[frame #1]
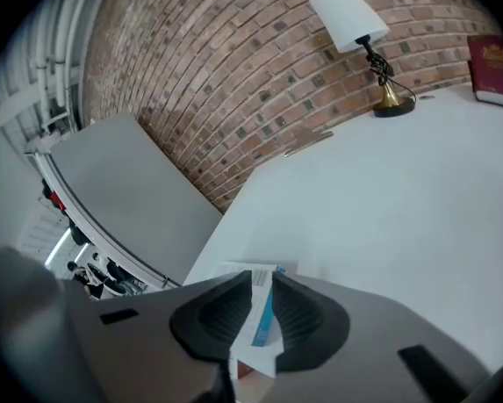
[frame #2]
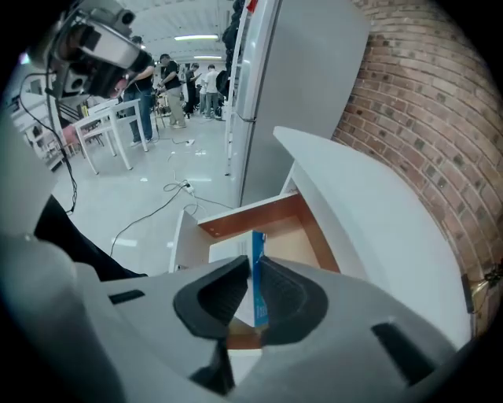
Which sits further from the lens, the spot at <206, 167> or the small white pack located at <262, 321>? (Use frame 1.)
The spot at <206, 167>.

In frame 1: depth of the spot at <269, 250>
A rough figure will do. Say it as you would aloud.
Twenty centimetres.

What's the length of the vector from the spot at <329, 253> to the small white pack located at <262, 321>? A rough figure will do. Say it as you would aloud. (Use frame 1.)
Eleven centimetres.

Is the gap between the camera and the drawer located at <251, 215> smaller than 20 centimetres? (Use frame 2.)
No.

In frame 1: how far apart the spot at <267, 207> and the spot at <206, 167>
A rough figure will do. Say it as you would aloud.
Fifty-eight centimetres.

